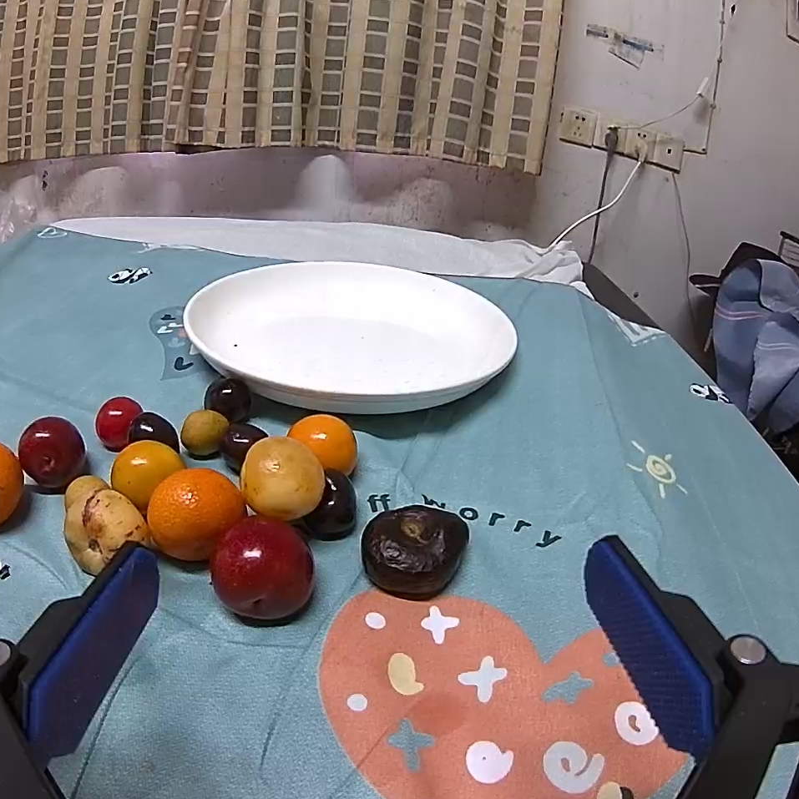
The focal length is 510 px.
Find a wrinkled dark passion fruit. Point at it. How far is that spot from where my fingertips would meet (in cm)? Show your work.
Where the fingertips would meet: at (378, 538), depth ≈ 12.9 cm
Wrinkled dark passion fruit: at (413, 538), depth ≈ 21.3 cm
Forward = object depth - fingertip depth = 21.3 - 12.9 = 8.4 cm
Right of the fingertips ≈ 1.6 cm
Down from the fingertips ≈ 2.3 cm
Straight-line distance = sqrt(forward^2 + right^2 + down^2) = sqrt(8.4^2 + 1.6^2 + 2.3^2) = 8.9 cm
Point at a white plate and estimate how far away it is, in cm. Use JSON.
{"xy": [351, 340], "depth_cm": 41.6}
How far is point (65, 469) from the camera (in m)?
0.233
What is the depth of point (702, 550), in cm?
22.4
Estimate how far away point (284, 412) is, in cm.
32.4
